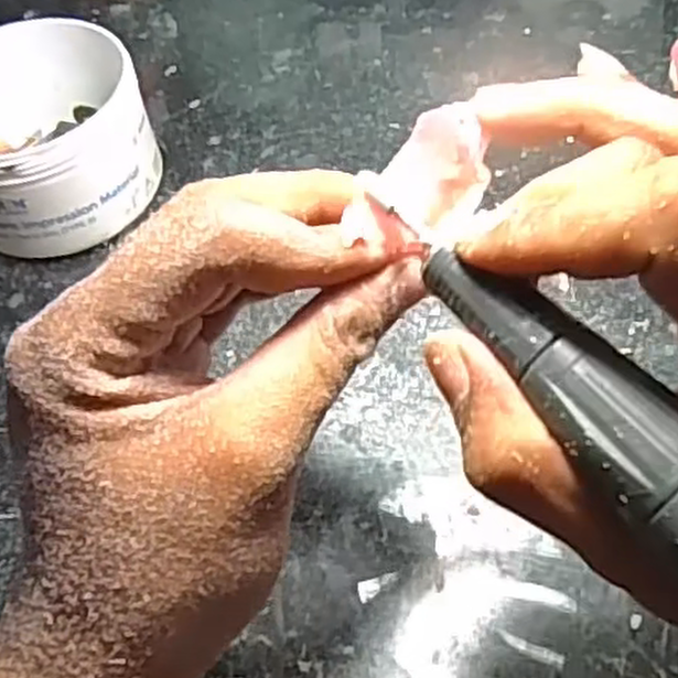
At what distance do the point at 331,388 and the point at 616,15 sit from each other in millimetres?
341

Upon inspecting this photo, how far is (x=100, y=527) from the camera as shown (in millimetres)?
192

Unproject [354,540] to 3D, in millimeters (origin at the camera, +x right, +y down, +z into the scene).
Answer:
(5, 66, 293)

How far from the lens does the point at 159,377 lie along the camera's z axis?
197 mm

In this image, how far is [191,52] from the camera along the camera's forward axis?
462mm

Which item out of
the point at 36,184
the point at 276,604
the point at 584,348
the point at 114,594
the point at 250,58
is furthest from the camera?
the point at 250,58

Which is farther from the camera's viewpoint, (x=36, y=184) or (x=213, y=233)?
(x=36, y=184)

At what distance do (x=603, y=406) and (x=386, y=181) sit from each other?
0.255 feet

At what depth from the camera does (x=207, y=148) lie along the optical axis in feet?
1.36

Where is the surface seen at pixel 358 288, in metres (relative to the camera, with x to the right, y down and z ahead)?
(0.005, -0.012, 0.208)

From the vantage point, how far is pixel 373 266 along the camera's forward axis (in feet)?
0.68

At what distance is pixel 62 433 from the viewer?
190 millimetres

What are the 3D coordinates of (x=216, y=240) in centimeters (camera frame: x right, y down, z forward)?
(-2.6, -2.1, 18.4)

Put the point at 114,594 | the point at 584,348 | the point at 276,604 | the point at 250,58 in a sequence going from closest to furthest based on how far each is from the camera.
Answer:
the point at 584,348 → the point at 114,594 → the point at 276,604 → the point at 250,58

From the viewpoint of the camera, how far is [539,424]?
0.575ft

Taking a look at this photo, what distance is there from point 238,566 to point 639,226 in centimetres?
11.4

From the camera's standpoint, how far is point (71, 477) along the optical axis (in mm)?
191

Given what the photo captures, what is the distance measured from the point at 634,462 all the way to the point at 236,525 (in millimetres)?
86

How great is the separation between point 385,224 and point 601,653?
0.491 ft

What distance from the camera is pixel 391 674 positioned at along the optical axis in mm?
267

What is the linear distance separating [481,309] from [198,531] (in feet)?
0.25

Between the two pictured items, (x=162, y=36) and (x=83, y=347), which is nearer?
(x=83, y=347)

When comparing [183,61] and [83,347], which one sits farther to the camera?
[183,61]
